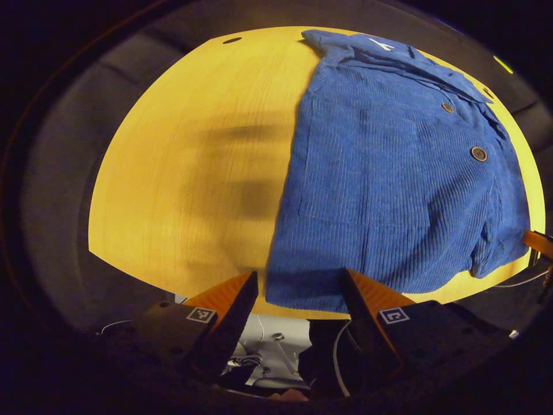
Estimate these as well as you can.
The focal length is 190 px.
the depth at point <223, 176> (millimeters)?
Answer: 173
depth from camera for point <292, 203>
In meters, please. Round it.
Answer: 0.15
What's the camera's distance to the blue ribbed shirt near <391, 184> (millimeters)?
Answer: 138
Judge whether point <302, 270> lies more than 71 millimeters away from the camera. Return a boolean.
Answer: true
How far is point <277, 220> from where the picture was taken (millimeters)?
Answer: 155
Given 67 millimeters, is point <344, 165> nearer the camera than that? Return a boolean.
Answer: false
